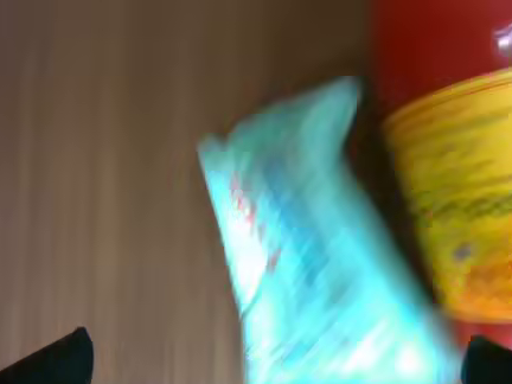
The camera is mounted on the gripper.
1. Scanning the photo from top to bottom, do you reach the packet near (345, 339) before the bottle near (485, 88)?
no
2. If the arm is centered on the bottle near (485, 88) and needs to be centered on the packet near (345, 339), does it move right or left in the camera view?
left
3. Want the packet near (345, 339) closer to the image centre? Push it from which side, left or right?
right
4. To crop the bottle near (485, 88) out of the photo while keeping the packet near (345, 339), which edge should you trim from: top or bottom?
top
